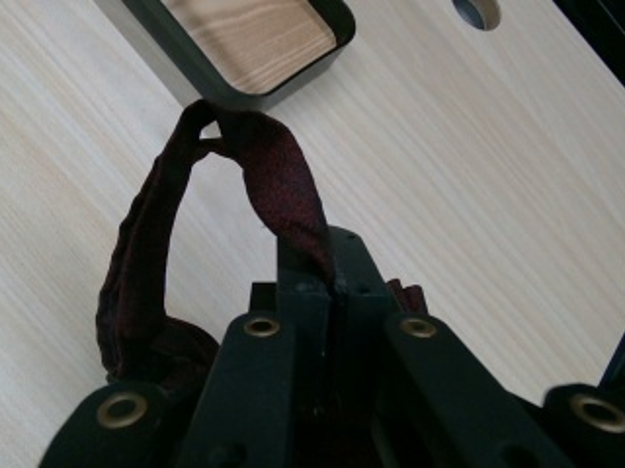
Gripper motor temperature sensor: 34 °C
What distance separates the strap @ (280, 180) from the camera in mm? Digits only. 91
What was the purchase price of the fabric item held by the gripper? The photo cannot show its price.
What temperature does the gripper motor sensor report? 34 °C
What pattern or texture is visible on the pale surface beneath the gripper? A streaked wood grain
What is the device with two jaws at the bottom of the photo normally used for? Grasping and holding objects
